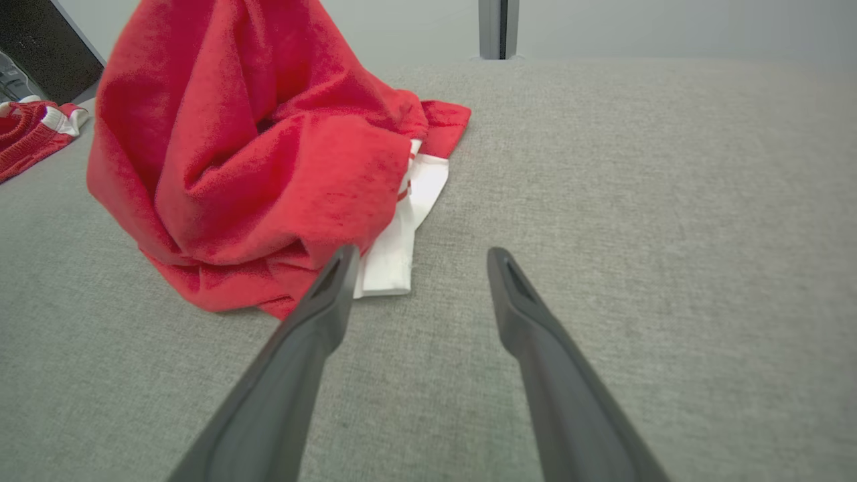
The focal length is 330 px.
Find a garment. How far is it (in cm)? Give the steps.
Position in the image: (257, 136)
Opposite edges: (113, 49), (375, 238)
Span in pixels = sqrt((375 - 113)^2 + (238 - 49)^2) = 323 px
Real span ≈ 12.0 cm
Depth = focal length * real span / span in pixels = 330 * 12.0 / 323 = 12.3 cm
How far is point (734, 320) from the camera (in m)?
0.12
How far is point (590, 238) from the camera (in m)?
0.15
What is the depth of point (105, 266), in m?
0.19
